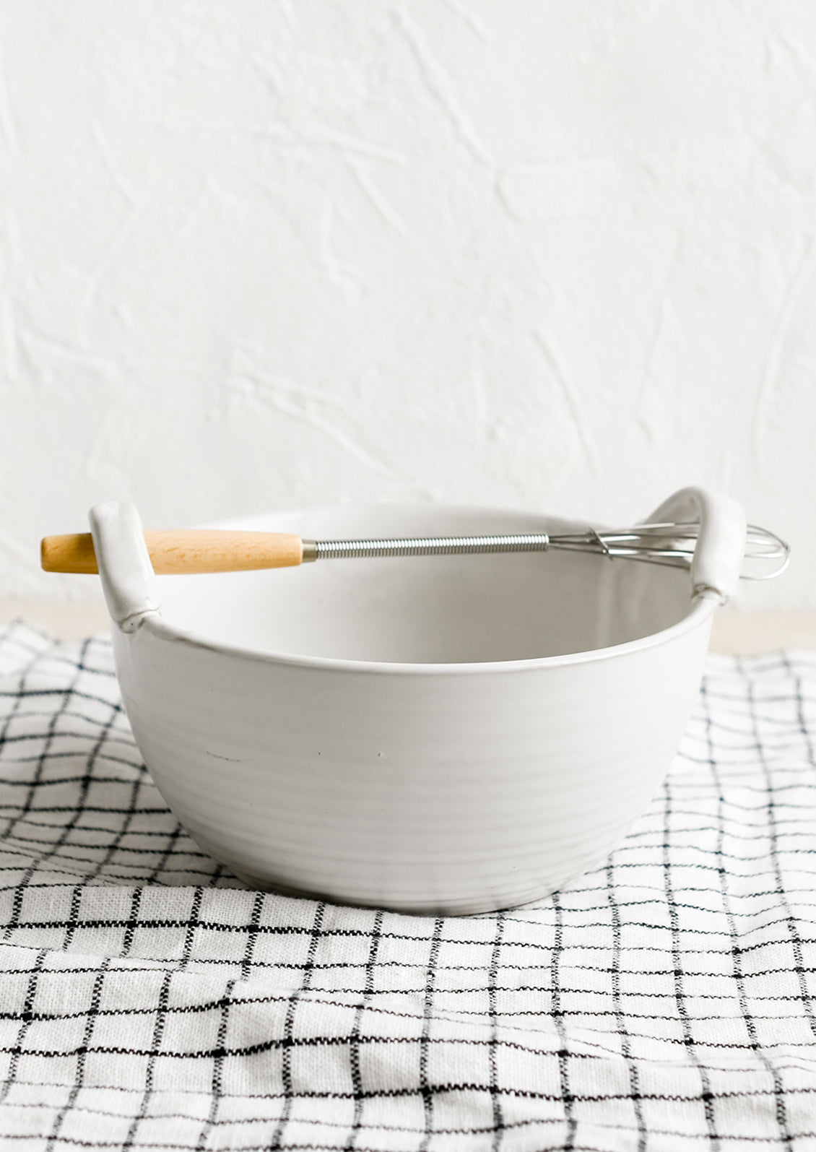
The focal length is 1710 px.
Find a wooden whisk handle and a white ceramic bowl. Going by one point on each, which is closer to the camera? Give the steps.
Wooden whisk handle: pixel (183, 551), depth ≈ 52.7 cm
White ceramic bowl: pixel (414, 700), depth ≈ 46.4 cm
Depths: 46.4 < 52.7
Closer to the camera: white ceramic bowl
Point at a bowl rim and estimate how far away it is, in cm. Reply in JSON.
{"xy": [405, 667], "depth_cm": 46.1}
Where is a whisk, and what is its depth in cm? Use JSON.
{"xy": [301, 552], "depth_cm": 54.3}
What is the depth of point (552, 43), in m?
0.78
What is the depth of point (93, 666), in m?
0.68
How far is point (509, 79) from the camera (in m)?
0.78
